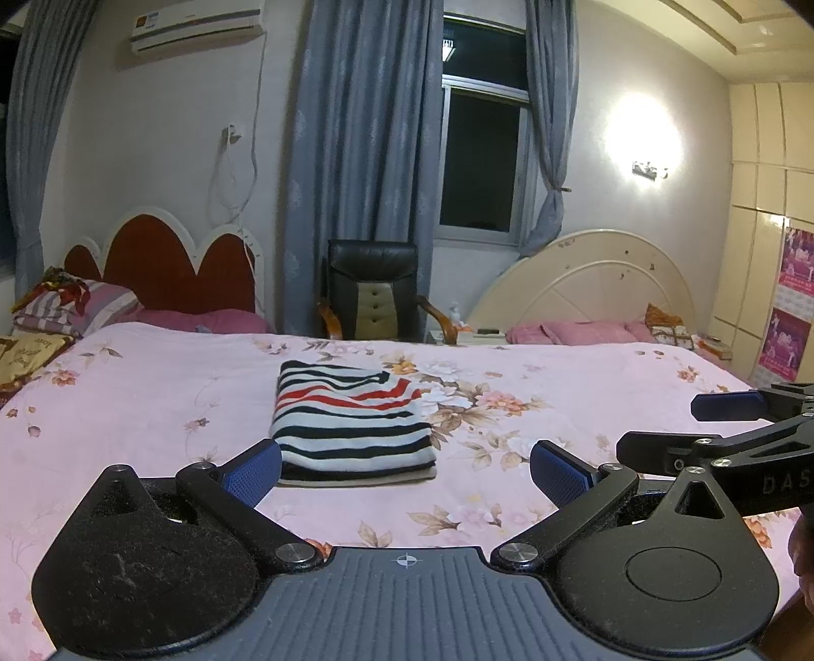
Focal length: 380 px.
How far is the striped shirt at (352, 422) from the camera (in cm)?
51.5
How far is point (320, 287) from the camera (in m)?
1.961
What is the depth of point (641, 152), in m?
1.958
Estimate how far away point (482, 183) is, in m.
2.075
